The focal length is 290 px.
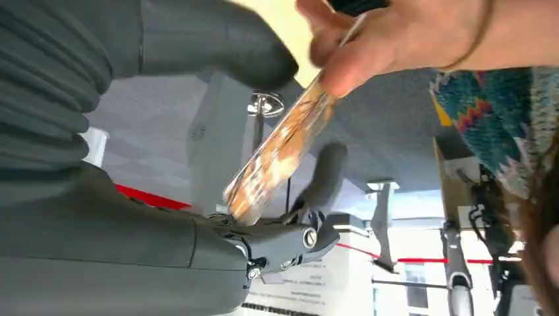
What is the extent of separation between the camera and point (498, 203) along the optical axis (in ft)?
4.96

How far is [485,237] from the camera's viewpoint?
1.50m
